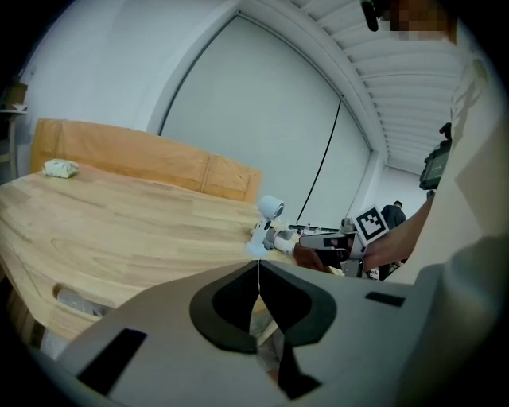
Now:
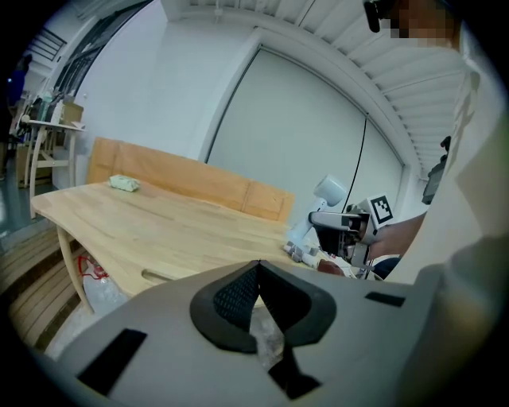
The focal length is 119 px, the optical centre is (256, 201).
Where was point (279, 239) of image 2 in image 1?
[245, 222]
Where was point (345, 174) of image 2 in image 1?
[315, 153]
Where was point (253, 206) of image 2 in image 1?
[215, 185]
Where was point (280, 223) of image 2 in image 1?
[247, 204]
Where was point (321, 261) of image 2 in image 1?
[296, 245]
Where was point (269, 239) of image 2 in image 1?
[232, 223]
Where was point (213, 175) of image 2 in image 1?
[164, 149]
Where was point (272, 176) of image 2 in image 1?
[237, 152]
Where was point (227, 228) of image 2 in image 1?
[178, 213]
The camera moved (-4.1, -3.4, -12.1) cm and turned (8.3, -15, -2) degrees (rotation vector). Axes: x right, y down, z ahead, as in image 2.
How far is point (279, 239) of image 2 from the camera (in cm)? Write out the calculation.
In image 1: (245, 222)
Lens distortion: small
Corrected for the turn = (245, 222) rotated by (-8.3, 15, 2) degrees = (276, 241)
Parallax in x = 276 - 279 = -3 px, too small to triangulate
Depth by eye: about 65.4 cm
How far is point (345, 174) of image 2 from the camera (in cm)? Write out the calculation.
In image 1: (315, 153)
Lens distortion: too large to triangulate
Depth by eye: about 131.7 cm
